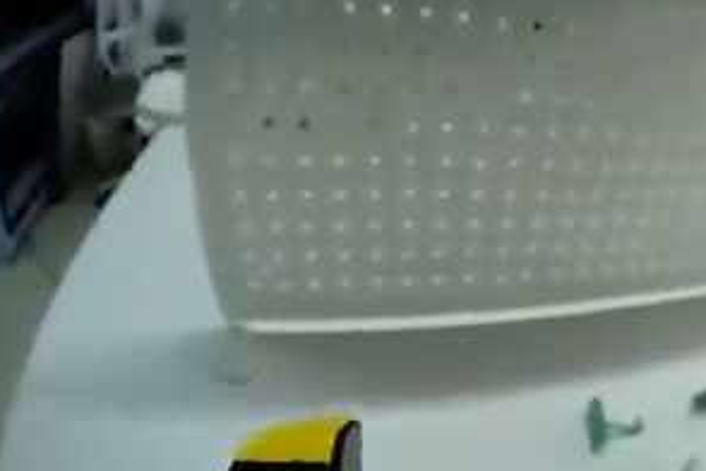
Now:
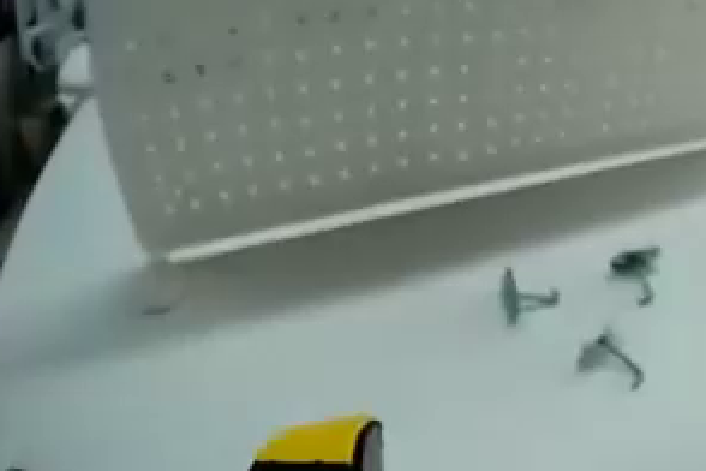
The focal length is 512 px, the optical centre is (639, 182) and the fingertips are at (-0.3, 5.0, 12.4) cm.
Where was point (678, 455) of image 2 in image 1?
out of view
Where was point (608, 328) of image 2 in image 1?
[689, 465]
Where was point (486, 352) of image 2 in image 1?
out of view
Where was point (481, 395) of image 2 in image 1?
out of view
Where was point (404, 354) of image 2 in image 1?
[486, 467]
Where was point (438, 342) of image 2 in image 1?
[520, 460]
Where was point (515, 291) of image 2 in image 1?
[601, 419]
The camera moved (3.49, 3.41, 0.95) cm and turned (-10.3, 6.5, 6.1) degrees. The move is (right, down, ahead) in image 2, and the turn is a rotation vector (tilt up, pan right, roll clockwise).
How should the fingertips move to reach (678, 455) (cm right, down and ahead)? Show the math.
Same point in image 1: out of view, so can't triangulate
Depth by eye ≈ 27.3 cm
Right of the camera ≈ 2.3 cm
Down from the camera ≈ 16.3 cm
Offset = (right, down, depth) − fingertips = (2.3, 16.3, 27.3) − (-0.3, 5.0, 12.4) = (2.6, 11.3, 14.9) cm
Between the fingers? no
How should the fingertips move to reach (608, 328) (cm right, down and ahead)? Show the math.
Same point in image 1: (689, 465)
Lens distortion: too large to triangulate
Depth by eye ≈ 35.2 cm
Right of the camera ≈ -2.2 cm
Down from the camera ≈ 10.4 cm
Offset = (right, down, depth) − fingertips = (-2.2, 10.4, 35.2) − (-0.3, 5.0, 12.4) = (-1.9, 5.4, 22.8) cm
Between the fingers? no
